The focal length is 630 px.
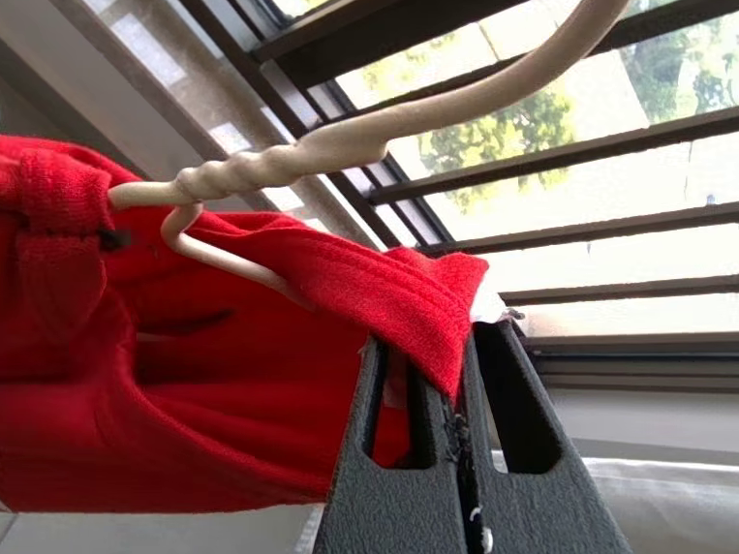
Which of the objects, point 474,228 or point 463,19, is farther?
point 474,228

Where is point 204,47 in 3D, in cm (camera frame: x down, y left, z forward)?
(-27.8, 20.0, 77.1)

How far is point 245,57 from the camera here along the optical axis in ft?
2.55

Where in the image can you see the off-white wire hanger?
[341,144]

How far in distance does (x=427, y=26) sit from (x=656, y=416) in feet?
2.64

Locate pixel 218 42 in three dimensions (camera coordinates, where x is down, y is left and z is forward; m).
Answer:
(-0.282, 0.182, 0.765)

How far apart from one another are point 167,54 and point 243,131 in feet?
0.45

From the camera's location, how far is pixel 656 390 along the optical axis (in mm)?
1128

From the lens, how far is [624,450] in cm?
111.7

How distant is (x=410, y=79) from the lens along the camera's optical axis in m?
0.84

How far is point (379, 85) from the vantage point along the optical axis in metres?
0.87

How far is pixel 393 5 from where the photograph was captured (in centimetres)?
71.4

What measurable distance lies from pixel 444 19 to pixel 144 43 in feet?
1.14

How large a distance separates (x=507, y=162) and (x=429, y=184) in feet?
0.38

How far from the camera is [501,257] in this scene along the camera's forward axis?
3.341ft

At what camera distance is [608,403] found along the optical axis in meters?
1.17
